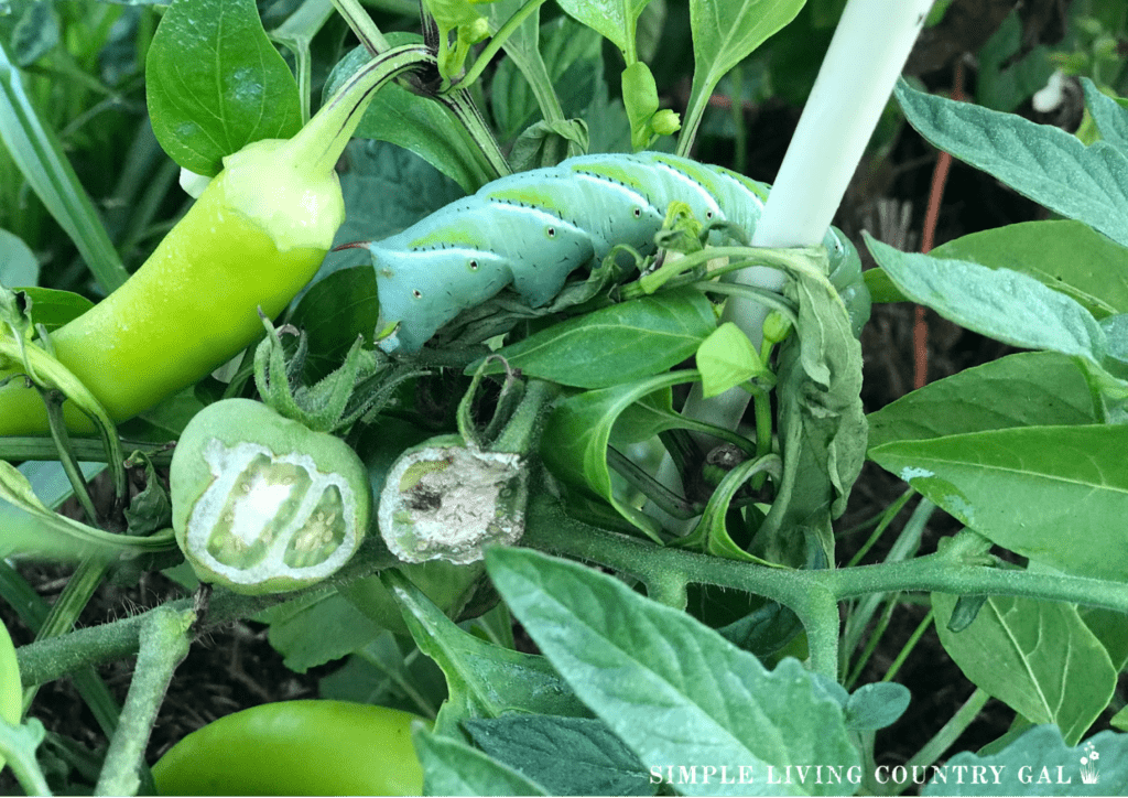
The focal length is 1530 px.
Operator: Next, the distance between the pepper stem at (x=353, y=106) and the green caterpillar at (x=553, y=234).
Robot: 4.0 centimetres
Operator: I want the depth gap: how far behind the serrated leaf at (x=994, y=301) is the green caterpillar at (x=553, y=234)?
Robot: 4.0 centimetres
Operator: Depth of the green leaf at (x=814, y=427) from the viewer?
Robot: 24.9 centimetres
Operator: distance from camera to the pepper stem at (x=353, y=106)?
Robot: 24.3 centimetres
